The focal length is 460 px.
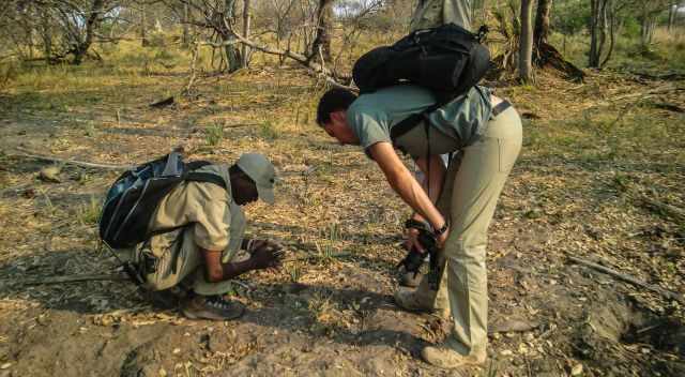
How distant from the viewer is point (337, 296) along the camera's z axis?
256 cm

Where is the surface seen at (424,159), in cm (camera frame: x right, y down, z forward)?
(38, -14, 210)

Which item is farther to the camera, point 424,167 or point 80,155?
point 80,155

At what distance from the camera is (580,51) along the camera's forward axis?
14.9 meters

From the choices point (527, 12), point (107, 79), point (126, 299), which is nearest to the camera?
point (126, 299)

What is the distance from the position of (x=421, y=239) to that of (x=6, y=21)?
6.78 meters

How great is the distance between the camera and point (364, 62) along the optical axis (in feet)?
5.70

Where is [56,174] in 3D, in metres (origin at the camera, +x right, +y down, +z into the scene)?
(-2.65, -0.13, 4.22)

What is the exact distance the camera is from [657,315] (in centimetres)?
244

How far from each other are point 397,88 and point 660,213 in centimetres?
288

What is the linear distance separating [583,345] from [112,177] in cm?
406

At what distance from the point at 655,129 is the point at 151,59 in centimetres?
1230

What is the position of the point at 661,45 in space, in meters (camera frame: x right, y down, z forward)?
(10.25, -4.58, 14.65)

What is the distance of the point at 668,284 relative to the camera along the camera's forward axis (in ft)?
8.79

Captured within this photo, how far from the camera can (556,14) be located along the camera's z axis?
21.8m

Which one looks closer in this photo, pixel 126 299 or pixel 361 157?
pixel 126 299

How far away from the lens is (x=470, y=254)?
5.98ft

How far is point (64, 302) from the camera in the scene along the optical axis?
2469 millimetres

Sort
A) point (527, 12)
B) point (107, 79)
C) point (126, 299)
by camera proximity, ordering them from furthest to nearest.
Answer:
point (107, 79) → point (527, 12) → point (126, 299)

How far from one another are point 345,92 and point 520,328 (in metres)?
1.50

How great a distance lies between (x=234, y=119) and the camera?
21.2ft

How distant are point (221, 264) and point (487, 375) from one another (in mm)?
1317

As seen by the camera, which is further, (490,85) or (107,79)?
(107,79)
